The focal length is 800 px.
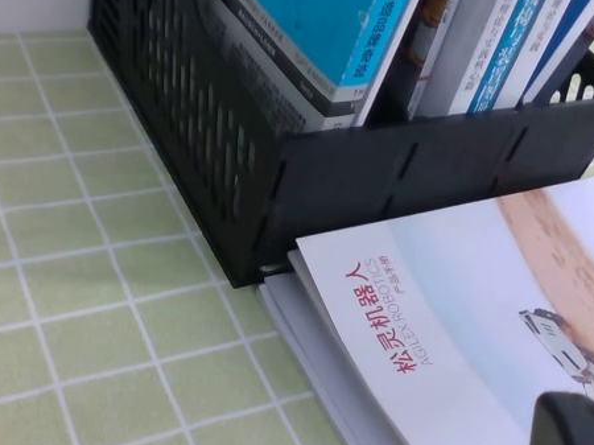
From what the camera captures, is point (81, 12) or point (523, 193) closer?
point (523, 193)

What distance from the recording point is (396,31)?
1.196 feet

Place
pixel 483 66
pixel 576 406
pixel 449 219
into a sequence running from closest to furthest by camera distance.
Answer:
pixel 576 406 → pixel 483 66 → pixel 449 219

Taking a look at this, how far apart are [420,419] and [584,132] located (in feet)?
0.75

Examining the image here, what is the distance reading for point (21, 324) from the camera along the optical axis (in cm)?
39.4

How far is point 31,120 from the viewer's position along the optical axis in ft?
1.67

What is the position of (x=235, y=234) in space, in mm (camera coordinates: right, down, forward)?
(-33, 6, 433)

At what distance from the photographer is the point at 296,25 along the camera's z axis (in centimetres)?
38.7

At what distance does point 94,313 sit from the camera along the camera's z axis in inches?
16.05

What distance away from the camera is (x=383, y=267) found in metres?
0.43

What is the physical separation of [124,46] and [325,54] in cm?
21.6

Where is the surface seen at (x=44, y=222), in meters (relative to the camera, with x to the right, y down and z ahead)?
(-0.141, 0.000, 0.447)

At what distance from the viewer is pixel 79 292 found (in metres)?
0.42

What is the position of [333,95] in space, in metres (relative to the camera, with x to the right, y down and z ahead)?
(0.017, -0.059, 0.374)

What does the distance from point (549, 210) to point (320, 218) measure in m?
0.17

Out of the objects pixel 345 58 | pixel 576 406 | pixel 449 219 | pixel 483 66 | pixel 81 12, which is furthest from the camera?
pixel 81 12

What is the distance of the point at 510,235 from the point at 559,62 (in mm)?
104

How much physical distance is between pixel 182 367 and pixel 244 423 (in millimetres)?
42

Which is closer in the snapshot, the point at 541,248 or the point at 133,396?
the point at 133,396

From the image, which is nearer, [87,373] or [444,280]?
[87,373]

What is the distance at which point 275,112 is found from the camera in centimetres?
41.1

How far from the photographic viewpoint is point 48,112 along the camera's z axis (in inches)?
20.43

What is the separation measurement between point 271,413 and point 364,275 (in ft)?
0.29
